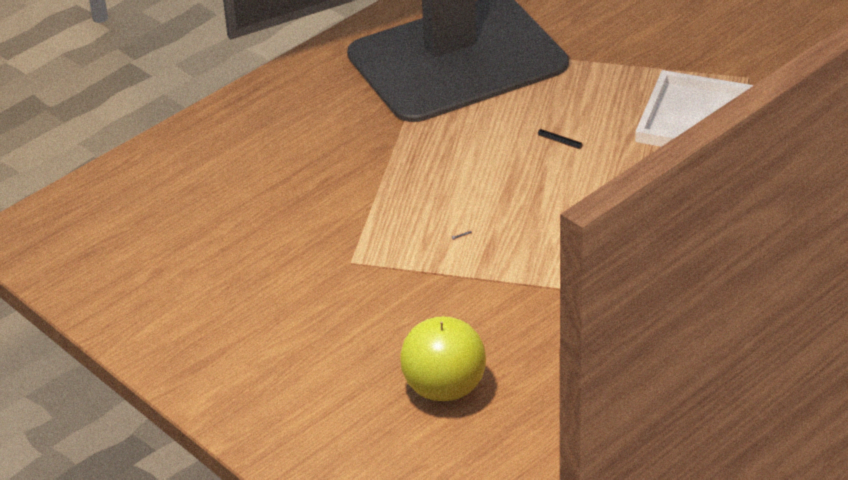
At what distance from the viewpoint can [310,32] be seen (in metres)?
3.80

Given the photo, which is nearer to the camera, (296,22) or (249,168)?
(249,168)

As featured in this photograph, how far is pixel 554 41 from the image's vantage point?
2514 mm

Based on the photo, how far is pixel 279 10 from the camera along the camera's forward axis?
2343 mm

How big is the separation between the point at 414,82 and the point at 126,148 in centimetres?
33.2

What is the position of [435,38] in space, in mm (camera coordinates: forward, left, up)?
(2482, -13, 230)

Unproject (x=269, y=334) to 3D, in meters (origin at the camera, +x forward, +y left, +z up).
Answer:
(2.174, 0.154, -0.094)

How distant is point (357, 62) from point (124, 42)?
4.531 ft

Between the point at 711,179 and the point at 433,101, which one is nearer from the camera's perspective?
the point at 711,179

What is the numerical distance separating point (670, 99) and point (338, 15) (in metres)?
1.48

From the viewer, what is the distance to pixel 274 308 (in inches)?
86.73

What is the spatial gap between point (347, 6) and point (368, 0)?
4.0cm

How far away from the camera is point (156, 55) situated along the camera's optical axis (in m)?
3.76

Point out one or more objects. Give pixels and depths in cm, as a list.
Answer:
- monitor (431, 51): 249.8 cm

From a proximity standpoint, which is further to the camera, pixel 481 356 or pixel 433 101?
pixel 433 101

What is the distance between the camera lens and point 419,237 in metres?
2.27

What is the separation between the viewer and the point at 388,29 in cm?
254.3

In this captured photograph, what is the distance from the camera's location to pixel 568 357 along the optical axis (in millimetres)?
1482
